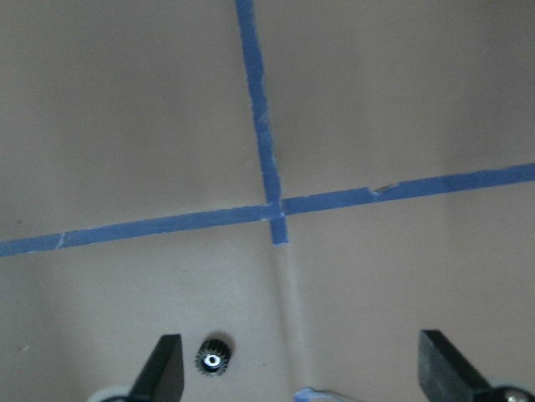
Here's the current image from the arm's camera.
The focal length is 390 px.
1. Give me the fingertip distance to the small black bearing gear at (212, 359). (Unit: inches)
4.5
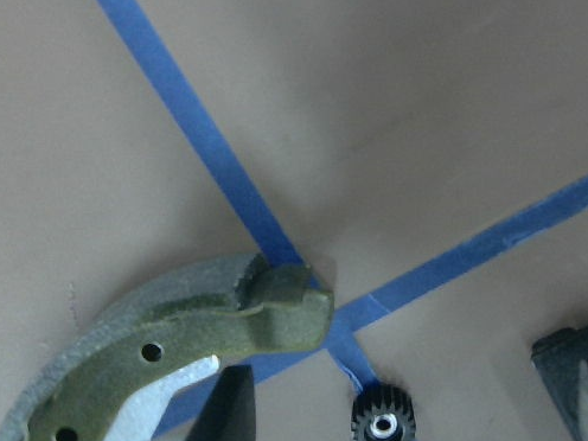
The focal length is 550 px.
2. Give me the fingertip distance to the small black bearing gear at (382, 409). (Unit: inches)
1.2
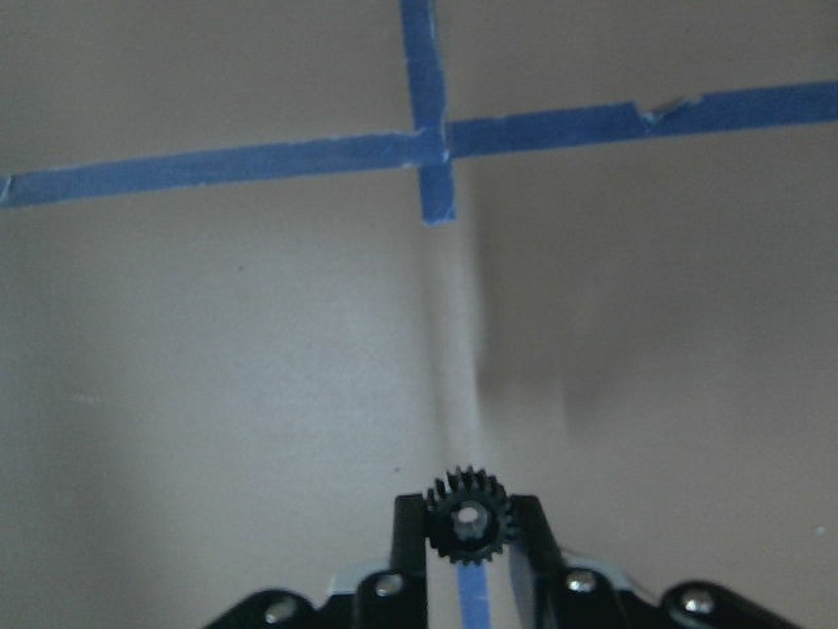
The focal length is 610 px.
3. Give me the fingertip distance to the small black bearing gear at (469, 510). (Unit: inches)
0.7
